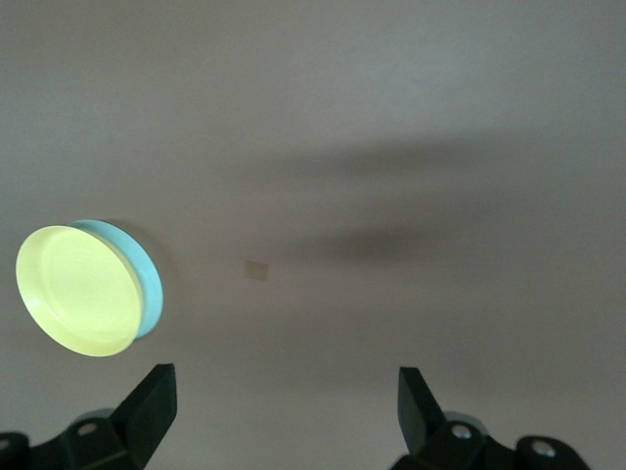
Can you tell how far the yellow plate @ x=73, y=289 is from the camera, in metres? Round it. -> 0.50
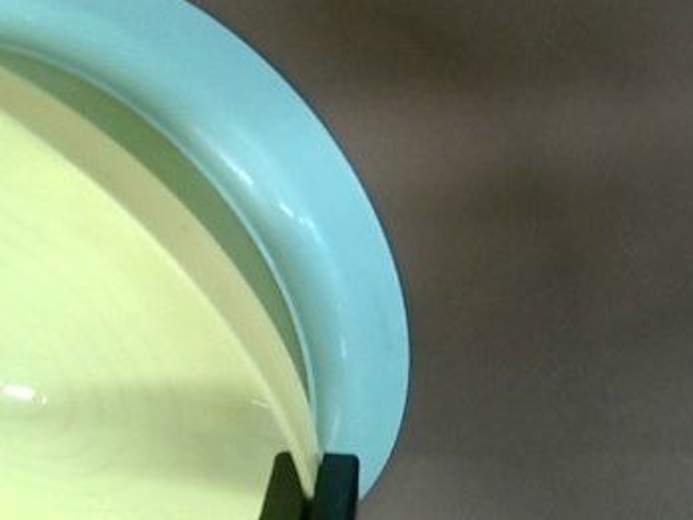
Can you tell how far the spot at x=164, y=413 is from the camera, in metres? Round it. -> 0.17
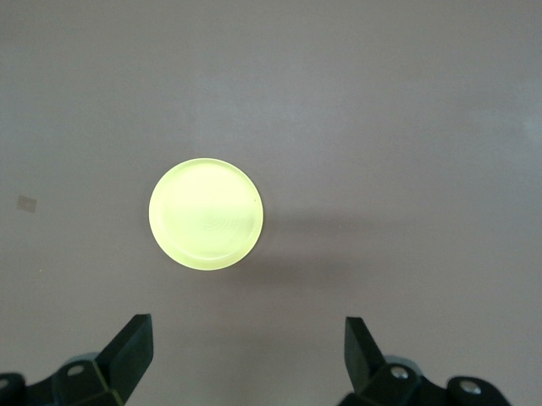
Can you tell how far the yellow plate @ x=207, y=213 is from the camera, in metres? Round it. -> 0.55
